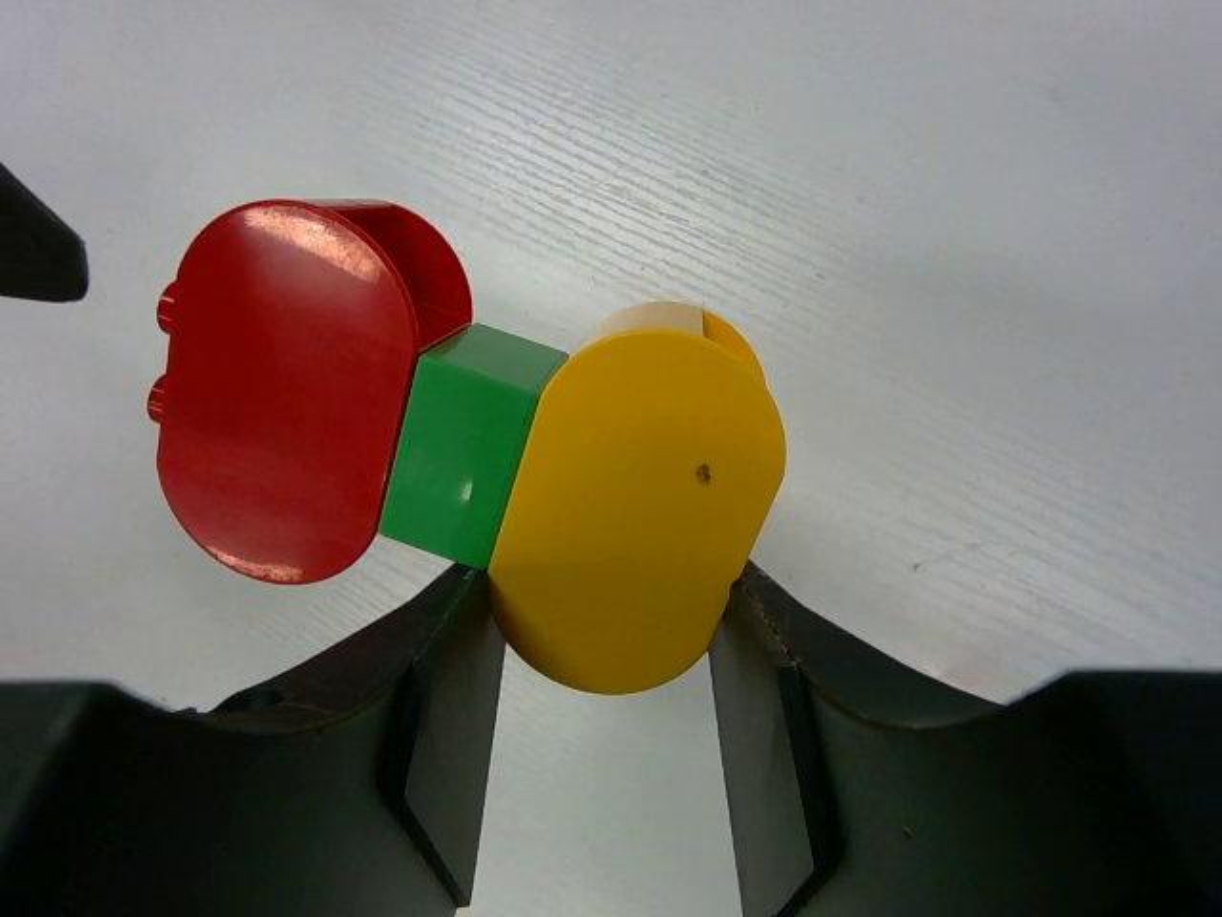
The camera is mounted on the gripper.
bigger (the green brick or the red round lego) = The red round lego.
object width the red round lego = 41 mm.
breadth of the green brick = 18 mm.
